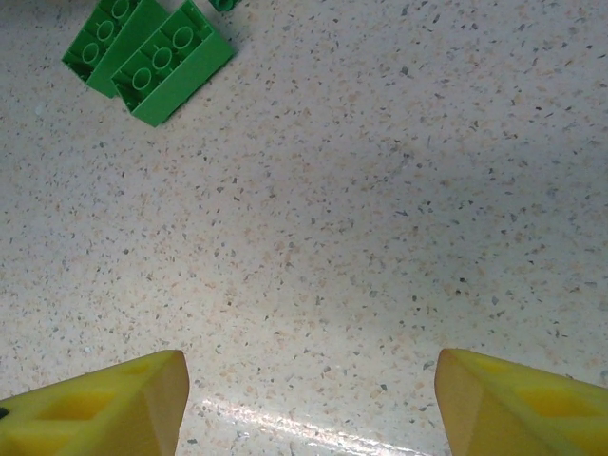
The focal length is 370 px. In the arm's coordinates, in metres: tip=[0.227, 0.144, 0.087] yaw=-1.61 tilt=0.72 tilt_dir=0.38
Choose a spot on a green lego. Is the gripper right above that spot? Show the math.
Green lego: pixel (182, 54)
Spot straight below the gripper: (368, 340)
Offset right in the image ≈ -0.091 m
Offset up in the image ≈ 0.149 m
Image right, in the arm's axes = (cos(yaw), sin(yaw)) = (cos(-1.61), sin(-1.61)) = (-0.039, -0.999)
Image up, in the arm's axes = (-sin(yaw), cos(yaw)) = (0.999, -0.039)
Move = offset right * image right + offset up * image up = -0.091 * (-0.039, -0.999) + 0.149 * (0.999, -0.039) = (0.152, 0.085) m
Goal = tip + move = (0.227, 0.144) + (0.152, 0.085) = (0.379, 0.229) m
Length of the move = sqrt(0.152^2 + 0.085^2) = 0.174 m
Lined up (within 0.02 m)? 0.174 >= 0.02, so no
